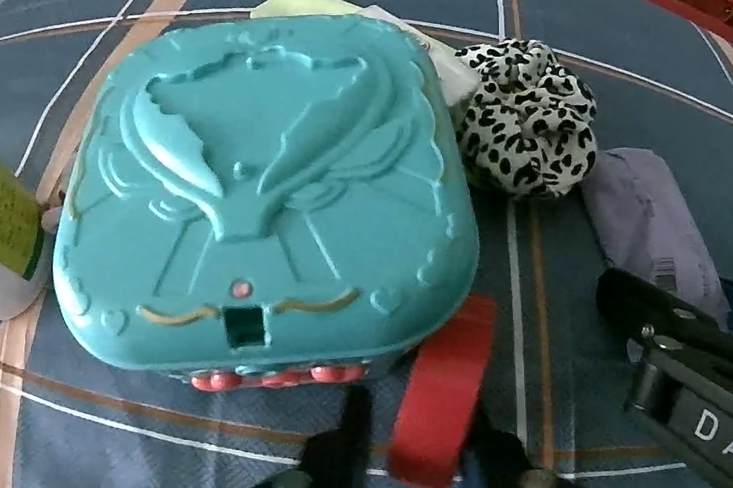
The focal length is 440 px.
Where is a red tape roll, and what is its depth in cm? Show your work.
Location: (446, 389)
Edges: (409, 378), (478, 400)
Size in the image = sqrt((478 - 409)^2 + (400 - 378)^2) = 72 px
Real size: about 1.6 cm
Depth = focal length * real size / size in the image = 440 * 1.6 / 72 = 9.8 cm
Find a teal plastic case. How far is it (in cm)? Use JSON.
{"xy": [259, 195], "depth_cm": 6.7}
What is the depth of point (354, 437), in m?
0.094
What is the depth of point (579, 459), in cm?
13.8
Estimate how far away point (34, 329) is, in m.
0.129
